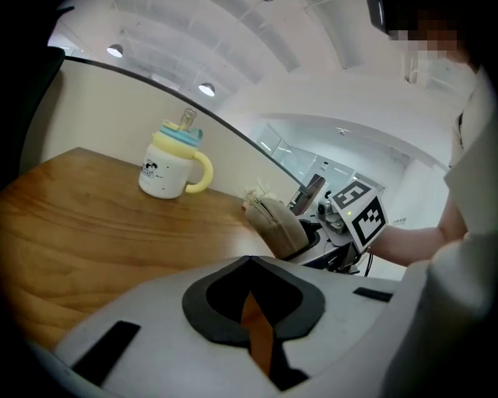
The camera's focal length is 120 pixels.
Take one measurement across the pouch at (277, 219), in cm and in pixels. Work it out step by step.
True span ≈ 5.2 cm
Opposite edges: (260, 234), (290, 210)
Span in the image = √((290 − 260)² + (234 − 210)²) = 38 px
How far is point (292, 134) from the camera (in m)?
3.56
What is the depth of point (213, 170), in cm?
46.7
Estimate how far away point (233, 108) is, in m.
3.53
